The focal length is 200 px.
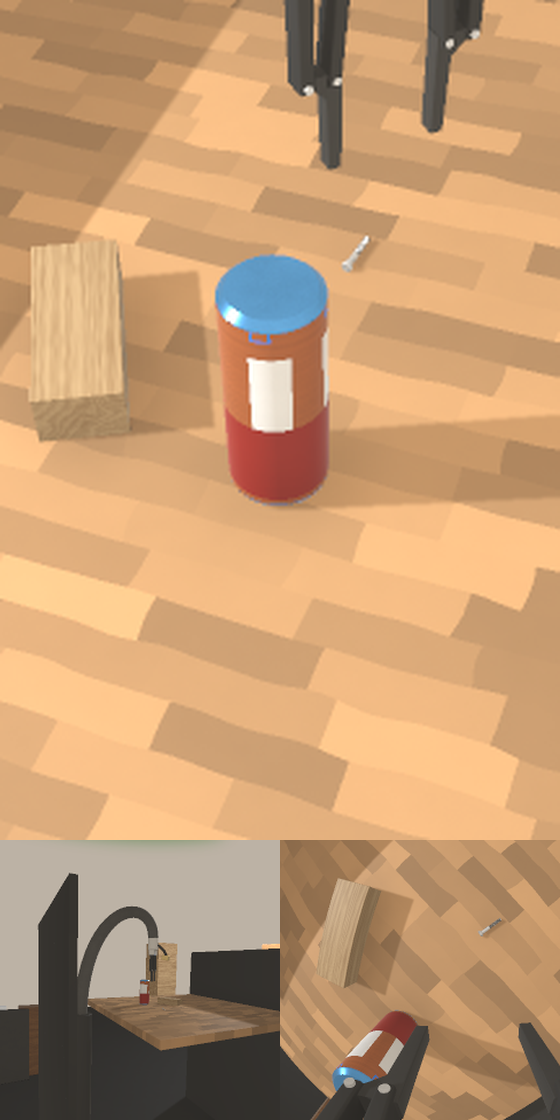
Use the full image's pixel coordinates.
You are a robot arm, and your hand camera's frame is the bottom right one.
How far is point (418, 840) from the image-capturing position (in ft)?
0.700

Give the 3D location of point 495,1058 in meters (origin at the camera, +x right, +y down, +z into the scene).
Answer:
(0.100, 0.113, 0.257)

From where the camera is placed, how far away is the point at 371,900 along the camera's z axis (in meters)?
0.227

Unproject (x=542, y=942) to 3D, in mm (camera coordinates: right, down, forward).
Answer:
(144, -44, 206)

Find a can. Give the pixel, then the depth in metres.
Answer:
(376, 1050), 0.179 metres

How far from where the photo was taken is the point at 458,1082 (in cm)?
28.1

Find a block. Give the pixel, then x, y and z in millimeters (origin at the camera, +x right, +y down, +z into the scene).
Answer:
(346,932), at (-91, -54, 229)

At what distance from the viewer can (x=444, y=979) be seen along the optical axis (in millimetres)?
246

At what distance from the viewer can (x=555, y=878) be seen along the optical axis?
0.595ft

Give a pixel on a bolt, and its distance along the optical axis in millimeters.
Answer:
(489, 927), 214 millimeters

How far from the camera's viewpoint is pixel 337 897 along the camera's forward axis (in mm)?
222

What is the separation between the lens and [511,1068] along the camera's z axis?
25.6cm

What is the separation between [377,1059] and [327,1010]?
0.583 feet

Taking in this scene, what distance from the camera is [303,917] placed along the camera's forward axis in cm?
28.1

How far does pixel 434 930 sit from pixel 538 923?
12.6 centimetres
